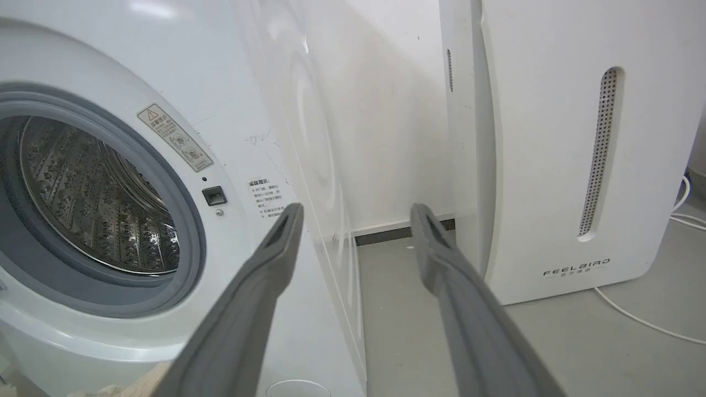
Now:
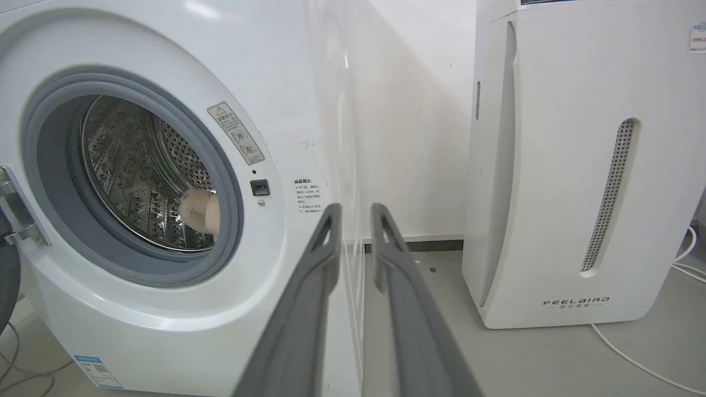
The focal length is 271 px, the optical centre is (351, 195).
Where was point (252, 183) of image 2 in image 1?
[205, 192]
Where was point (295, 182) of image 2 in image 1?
[251, 184]
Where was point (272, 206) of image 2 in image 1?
[232, 214]
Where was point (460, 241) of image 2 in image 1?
[451, 221]
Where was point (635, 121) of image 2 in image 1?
[618, 70]
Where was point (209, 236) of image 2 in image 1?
hidden
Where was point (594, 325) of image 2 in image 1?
[598, 288]
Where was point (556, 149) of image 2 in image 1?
[538, 111]
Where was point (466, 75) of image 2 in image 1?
[435, 46]
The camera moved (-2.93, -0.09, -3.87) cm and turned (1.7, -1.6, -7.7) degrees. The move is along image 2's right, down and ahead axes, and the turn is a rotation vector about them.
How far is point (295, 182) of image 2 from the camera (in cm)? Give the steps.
Match in image 1: (251, 184)
Lens distortion: small
With the camera's turn undone = (251, 184) rotated by (-1.7, 1.6, 7.7) degrees = (261, 179)
Disparity in x = 261 - 295 = -34 px
Pixels from centre = 261 - 351 = -90 px
Depth = (focal length × move right - pixels from centre × move ahead) / disparity = (271 × (-2.93) - (-90) × (-3.87)) / (-34) = (-794.03 - 348.3) / (-34) = -1142.33 / (-34) = 33.6 cm
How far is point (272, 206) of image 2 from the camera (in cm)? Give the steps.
Match in image 1: (232, 214)
Lens distortion: small
With the camera's turn undone = (232, 214) rotated by (-1.7, 1.6, 7.7) degrees = (239, 206)
Disparity in x = 239 - 272 = -33 px
Pixels from centre = 239 - 351 = -112 px
Depth = (focal length × move right - pixels from centre × move ahead) / disparity = (271 × (-2.93) - (-112) × (-3.87)) / (-33) = (-794.03 - 433.44) / (-33) = -1227.47 / (-33) = 37.2 cm
